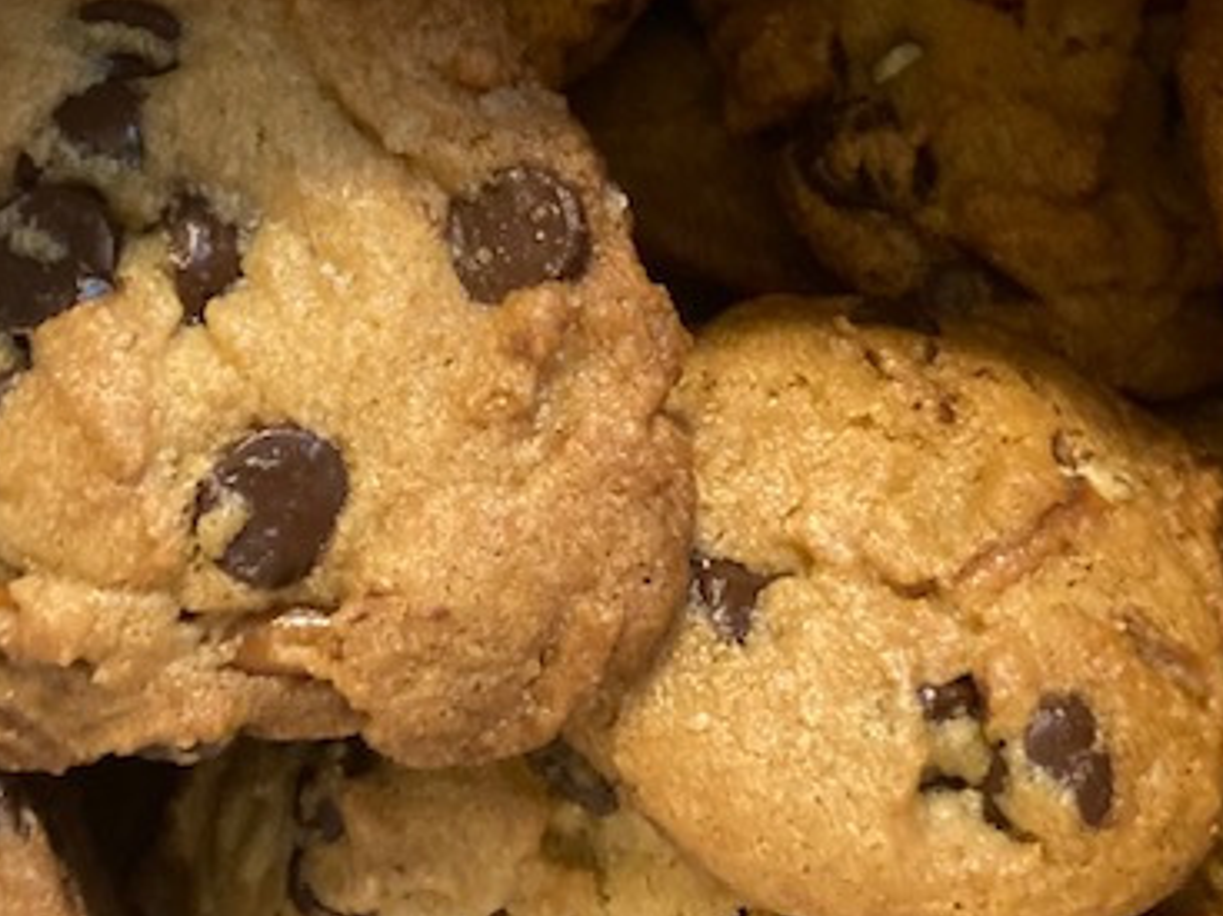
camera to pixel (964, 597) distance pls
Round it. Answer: Around 25 centimetres.
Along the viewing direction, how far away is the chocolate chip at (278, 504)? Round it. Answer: Looks like 24 centimetres.
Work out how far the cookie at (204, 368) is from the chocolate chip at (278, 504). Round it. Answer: That's roughly 1 centimetre.
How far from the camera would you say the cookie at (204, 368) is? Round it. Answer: About 24 centimetres from the camera.
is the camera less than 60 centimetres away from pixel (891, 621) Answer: Yes
